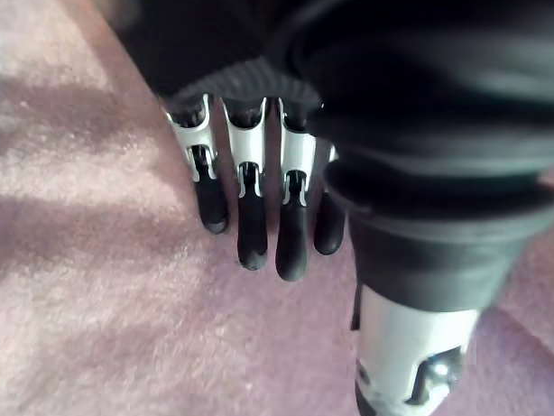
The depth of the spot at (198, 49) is 3.1in.
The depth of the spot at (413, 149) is 2.1in.
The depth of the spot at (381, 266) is 2.4in.
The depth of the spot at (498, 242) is 2.0in.
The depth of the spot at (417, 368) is 2.6in.
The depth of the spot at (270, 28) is 2.7in.
